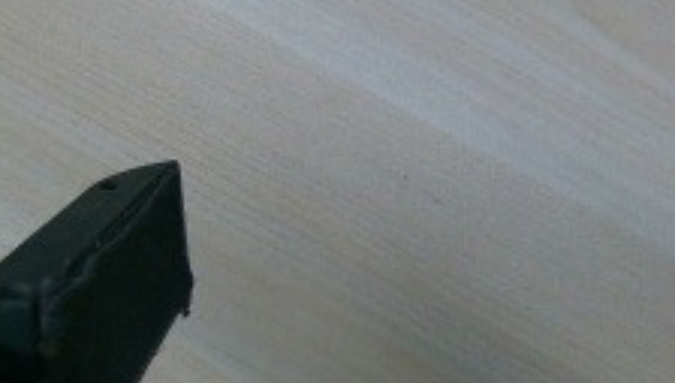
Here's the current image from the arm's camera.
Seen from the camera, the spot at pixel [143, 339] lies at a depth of 0.085 metres.
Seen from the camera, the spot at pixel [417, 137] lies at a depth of 0.176 metres.
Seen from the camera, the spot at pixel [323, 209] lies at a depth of 0.172 metres.
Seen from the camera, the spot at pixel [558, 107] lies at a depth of 0.177 metres.
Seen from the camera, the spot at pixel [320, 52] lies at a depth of 0.183 metres.
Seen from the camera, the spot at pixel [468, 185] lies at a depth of 0.172 metres.
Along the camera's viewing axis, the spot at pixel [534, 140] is 0.175 metres out.
